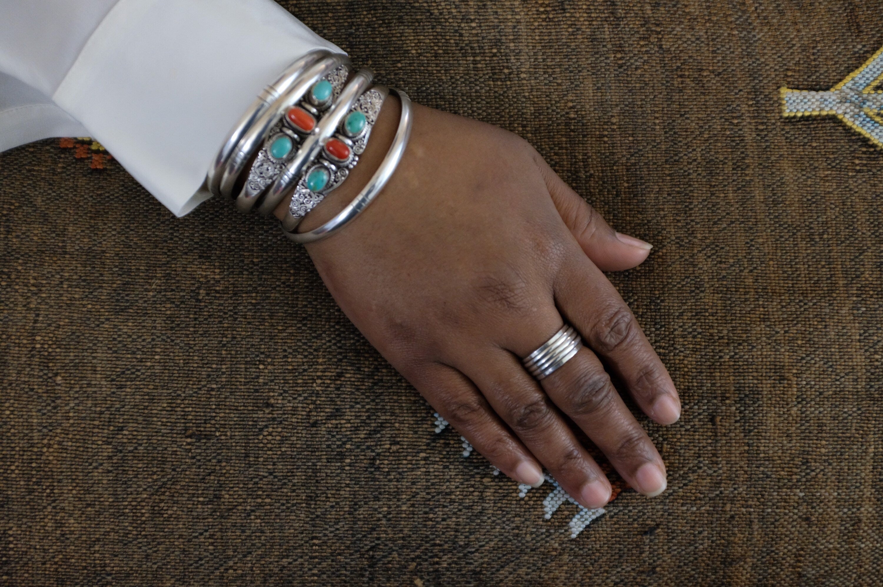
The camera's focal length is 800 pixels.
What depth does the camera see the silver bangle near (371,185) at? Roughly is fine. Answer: Estimated at 285 millimetres.
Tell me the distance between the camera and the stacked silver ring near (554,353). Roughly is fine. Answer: Roughly 301 millimetres.
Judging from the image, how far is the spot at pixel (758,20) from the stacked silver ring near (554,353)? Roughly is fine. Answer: approx 168 millimetres
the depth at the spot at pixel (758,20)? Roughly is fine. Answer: The depth is 337 millimetres.
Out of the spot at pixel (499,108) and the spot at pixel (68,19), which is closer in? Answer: The spot at pixel (68,19) is in front.
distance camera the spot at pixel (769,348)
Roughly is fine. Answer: 319 millimetres from the camera.
